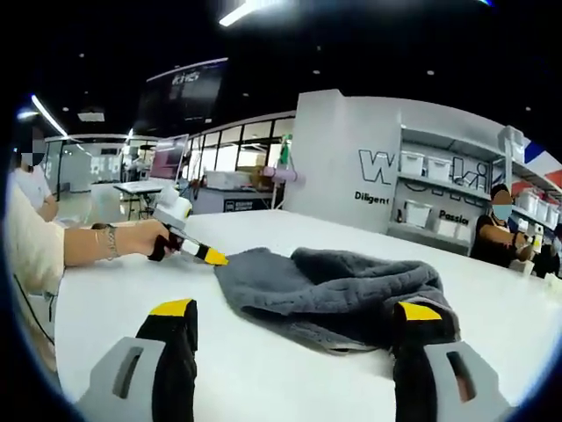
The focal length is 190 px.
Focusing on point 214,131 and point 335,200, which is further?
point 214,131

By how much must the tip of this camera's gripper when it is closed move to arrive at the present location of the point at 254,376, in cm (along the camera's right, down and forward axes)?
(-4.9, 10.6, 1.2)

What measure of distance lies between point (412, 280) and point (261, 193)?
2.716 m

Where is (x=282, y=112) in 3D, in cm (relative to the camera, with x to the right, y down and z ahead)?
(-19.3, -244.6, 370.6)

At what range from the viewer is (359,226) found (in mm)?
2594

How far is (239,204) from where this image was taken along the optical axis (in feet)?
8.287

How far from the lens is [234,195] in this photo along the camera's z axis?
95.30 inches

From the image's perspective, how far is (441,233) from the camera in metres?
1.561

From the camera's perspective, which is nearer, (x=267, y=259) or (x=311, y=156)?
(x=267, y=259)

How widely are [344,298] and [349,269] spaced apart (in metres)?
0.068

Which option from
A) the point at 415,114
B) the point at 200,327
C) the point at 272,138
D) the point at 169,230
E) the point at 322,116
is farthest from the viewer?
the point at 272,138

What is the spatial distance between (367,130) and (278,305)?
111.44 inches

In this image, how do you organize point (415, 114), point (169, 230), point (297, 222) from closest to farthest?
point (169, 230), point (297, 222), point (415, 114)

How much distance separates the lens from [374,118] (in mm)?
2276

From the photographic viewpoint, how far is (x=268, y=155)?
4.055 meters

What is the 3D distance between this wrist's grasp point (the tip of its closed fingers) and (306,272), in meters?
0.245

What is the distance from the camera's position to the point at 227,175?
2.372m

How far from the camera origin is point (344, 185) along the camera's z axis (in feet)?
8.689

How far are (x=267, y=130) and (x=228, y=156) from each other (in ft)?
4.778

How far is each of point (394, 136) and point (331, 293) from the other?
274.1 centimetres

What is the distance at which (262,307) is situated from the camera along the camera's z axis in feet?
0.754

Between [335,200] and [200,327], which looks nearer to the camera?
[200,327]

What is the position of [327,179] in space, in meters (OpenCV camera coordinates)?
(0.563, -0.613, 2.743)

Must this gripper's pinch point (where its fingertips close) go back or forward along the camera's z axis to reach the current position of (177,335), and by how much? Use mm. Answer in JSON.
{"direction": "back", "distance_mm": 64}

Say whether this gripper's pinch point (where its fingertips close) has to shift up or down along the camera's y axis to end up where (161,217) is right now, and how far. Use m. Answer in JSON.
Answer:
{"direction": "up", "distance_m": 0.060}

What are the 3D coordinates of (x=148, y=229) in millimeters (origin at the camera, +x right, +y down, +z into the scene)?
(-272, 18, 280)

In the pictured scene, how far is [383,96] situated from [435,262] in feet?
9.025
